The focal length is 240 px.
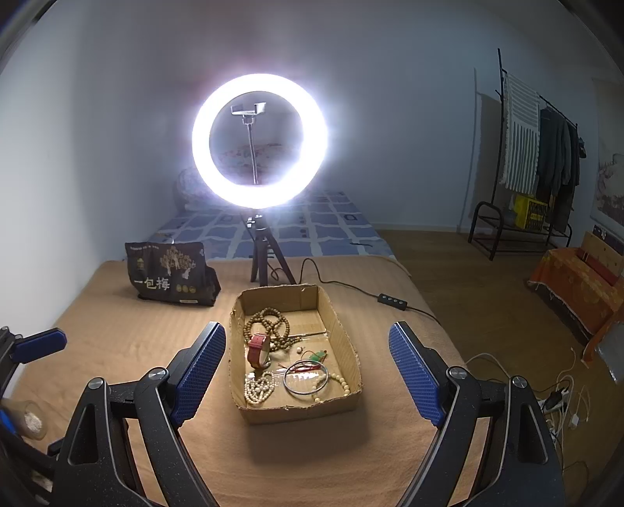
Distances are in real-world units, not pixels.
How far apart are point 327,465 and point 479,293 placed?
4.223ft

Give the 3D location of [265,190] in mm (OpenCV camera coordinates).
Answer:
(-80, -131, 440)

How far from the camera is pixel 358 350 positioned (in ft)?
1.331

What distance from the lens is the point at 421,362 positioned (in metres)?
0.080

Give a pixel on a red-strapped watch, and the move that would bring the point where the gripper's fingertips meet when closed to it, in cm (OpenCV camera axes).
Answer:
[258, 349], offset (-7.4, 10.0, 21.1)

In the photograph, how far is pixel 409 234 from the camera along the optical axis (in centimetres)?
180.4

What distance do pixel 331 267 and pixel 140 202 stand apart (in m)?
0.856

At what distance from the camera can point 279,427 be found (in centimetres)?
27.4

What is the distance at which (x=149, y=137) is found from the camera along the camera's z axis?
0.829 metres

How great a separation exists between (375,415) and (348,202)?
1.249 metres

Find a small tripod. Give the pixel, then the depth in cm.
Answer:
[262, 250], 49.3 cm

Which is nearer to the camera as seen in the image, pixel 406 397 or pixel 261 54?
pixel 406 397

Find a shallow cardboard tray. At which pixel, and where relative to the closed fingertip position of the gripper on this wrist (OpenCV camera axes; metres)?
[339, 332], offset (0.053, 0.084, 0.253)

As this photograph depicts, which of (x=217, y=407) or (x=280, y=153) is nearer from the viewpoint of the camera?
(x=217, y=407)

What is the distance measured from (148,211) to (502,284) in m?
2.018

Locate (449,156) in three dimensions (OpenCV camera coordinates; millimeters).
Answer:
(1169, -843, 1591)

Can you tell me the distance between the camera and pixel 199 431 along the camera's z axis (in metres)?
0.252

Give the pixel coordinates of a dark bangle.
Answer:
(305, 377)

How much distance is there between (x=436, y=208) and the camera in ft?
5.965

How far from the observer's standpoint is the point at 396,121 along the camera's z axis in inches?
57.77

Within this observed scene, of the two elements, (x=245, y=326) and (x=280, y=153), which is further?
(x=280, y=153)

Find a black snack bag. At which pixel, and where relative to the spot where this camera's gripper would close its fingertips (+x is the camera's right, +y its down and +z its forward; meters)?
(170, 273), offset (-0.315, -0.004, 0.359)
